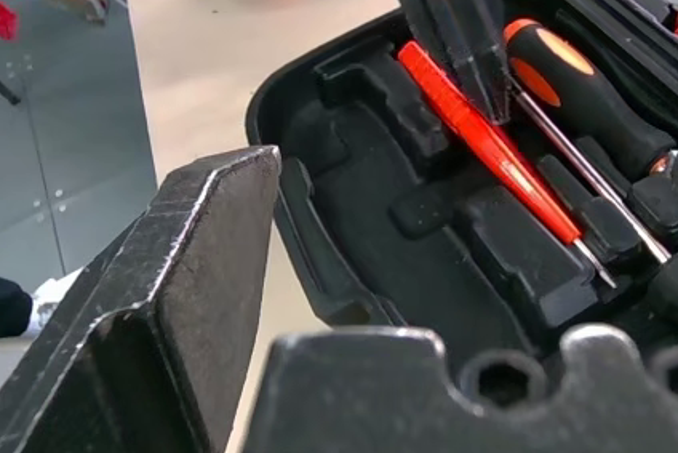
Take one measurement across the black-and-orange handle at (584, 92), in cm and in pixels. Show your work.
Actual size ≈ 2.3 cm
Edge pixels: (559, 120), (602, 73)
Apparent size = √((602 − 559)² + (120 − 73)²) = 64 px
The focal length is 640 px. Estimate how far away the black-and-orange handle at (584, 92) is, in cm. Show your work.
Depth = focal length × actual size / apparent size = 640 × 2.3 / 64 = 23.0 cm
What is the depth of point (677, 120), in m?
0.215
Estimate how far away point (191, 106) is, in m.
0.273
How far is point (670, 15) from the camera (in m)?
0.241
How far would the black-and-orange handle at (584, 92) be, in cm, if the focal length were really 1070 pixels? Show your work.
Depth = focal length × actual size / apparent size = 1070 × 2.3 / 64 = 38.5 cm
